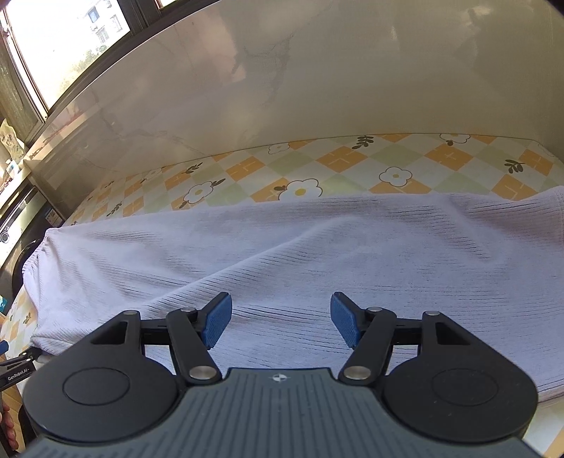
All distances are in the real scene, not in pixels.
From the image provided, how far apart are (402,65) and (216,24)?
0.256m

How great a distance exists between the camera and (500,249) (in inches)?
7.04

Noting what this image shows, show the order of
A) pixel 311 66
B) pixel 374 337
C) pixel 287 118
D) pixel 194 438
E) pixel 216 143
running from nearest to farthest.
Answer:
pixel 194 438, pixel 374 337, pixel 311 66, pixel 287 118, pixel 216 143

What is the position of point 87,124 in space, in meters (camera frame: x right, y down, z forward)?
(-0.468, -0.269, 0.481)

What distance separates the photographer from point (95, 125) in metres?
0.478

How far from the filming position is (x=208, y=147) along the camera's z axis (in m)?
0.464

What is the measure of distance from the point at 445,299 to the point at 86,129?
0.759 meters

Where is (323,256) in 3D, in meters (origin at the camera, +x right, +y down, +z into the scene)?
(0.042, 0.021, 0.242)

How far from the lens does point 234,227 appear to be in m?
0.308

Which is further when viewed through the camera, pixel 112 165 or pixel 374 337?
pixel 112 165

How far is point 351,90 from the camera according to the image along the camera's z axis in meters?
0.313

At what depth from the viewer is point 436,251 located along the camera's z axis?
20.5cm

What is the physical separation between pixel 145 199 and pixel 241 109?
25.0cm

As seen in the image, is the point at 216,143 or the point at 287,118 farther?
the point at 216,143

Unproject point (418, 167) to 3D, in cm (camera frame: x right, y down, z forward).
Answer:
(17.3, -8.2, 28.5)

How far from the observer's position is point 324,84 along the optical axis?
0.317 m

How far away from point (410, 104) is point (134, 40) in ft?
1.874

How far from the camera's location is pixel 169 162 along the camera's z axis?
51.8 cm

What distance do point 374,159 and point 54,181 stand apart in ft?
3.592

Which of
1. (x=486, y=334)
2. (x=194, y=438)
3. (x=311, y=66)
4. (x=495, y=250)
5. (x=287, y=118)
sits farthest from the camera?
(x=287, y=118)

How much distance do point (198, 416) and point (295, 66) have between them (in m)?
0.377

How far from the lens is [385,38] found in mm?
241
